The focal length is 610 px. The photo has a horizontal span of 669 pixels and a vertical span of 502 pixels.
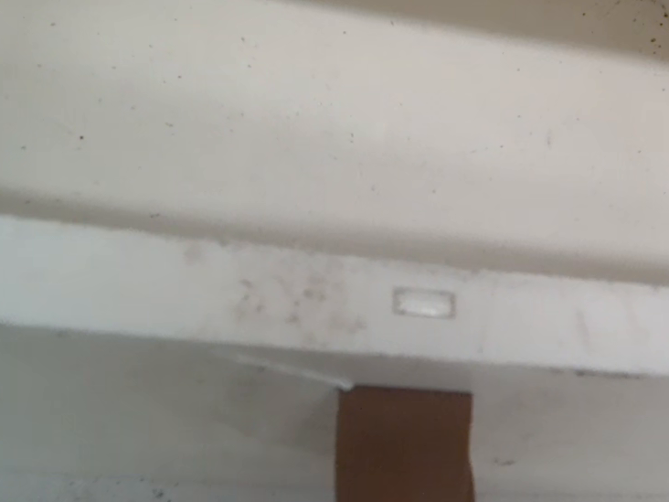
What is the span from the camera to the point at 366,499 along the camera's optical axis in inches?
3.34

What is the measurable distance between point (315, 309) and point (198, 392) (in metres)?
0.024

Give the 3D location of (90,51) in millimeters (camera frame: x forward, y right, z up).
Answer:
(189, -69, 55)

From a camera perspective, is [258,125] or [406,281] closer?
[406,281]

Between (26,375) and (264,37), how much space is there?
0.134m

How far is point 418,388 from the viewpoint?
0.088 metres

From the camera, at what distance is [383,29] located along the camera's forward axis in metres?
0.205

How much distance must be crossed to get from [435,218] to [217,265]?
0.323ft

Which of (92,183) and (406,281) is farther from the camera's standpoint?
(92,183)

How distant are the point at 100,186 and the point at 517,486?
0.125m

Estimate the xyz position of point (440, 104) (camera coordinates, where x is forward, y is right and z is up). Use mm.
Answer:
(191, 35, 44)

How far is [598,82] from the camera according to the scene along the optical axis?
0.662 ft

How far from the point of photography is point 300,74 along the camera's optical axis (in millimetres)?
193

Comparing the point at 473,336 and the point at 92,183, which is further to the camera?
the point at 92,183

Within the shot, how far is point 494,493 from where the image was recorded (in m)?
0.146

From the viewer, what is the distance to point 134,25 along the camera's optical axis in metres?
0.196

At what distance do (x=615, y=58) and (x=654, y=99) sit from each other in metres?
0.020

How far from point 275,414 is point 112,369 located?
2.5 cm

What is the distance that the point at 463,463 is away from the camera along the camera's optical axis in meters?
0.084

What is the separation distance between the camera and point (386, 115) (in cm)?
18.7

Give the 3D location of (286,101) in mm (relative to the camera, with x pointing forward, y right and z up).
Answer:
(187, -13, 42)
